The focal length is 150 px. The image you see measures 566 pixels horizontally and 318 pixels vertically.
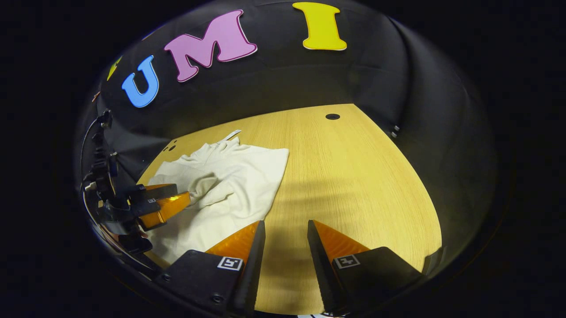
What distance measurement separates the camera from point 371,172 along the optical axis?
0.896 ft

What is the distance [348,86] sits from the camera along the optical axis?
1.667ft

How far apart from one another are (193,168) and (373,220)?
50.6 centimetres

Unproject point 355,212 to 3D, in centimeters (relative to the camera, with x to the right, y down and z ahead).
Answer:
(12.5, 9.9, 21.2)

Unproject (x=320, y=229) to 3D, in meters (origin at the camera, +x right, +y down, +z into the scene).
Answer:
(0.035, 0.073, 0.119)

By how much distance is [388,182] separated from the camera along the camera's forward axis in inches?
9.47

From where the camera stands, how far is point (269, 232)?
216mm

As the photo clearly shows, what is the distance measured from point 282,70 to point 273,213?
0.543 meters

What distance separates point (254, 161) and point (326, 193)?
20.0 centimetres

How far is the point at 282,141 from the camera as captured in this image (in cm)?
43.3

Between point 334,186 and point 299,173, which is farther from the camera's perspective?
point 299,173

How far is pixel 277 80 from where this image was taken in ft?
1.594

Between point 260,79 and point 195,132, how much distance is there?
1.720 ft

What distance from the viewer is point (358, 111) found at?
520 millimetres

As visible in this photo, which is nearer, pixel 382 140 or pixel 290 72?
pixel 382 140

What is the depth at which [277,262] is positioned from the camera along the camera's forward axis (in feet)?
0.558

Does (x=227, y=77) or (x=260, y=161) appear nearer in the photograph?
(x=260, y=161)

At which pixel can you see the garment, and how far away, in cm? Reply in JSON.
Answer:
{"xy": [239, 176], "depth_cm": 31.5}
